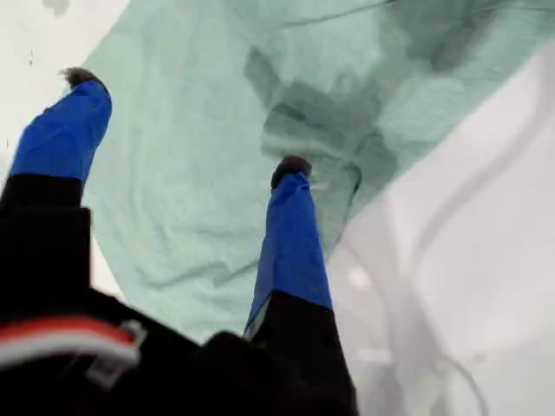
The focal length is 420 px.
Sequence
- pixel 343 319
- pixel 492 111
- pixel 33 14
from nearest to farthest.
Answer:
1. pixel 492 111
2. pixel 343 319
3. pixel 33 14

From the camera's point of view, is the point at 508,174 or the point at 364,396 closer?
the point at 508,174

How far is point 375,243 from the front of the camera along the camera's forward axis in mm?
287

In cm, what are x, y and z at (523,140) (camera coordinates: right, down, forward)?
(12.8, -3.5, 22.0)

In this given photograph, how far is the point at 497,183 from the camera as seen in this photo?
234mm

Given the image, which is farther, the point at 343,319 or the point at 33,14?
the point at 33,14

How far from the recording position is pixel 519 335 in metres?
0.261

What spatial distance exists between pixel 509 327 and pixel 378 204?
0.107m

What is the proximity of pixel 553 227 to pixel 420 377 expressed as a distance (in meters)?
0.136

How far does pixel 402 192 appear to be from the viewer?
266 millimetres

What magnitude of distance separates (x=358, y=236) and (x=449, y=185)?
0.071 metres

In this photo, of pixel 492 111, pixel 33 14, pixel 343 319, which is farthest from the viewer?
pixel 33 14

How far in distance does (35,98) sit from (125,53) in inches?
7.20

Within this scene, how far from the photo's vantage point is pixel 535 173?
0.224m

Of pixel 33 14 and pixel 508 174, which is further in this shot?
pixel 33 14

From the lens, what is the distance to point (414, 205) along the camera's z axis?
0.264 meters

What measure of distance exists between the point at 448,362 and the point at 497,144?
5.82 inches

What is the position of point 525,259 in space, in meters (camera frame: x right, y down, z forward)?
(0.141, 0.029, 0.242)

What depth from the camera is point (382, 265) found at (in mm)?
288

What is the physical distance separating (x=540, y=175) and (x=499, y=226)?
3.5 centimetres

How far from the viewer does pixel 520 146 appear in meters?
0.222

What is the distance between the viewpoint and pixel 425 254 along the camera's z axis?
270 millimetres

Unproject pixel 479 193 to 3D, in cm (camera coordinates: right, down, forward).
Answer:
(11.5, -0.8, 24.0)
